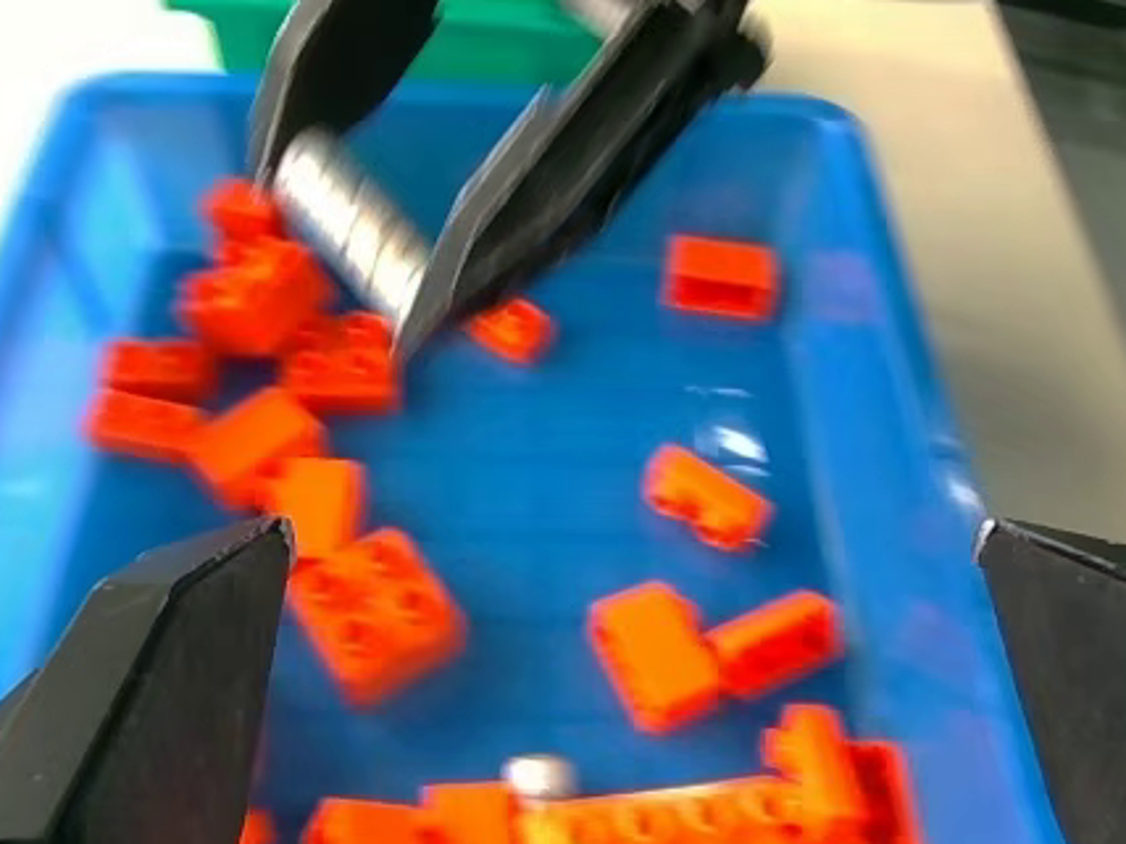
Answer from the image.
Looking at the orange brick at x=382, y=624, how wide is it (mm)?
My estimate is 30mm.
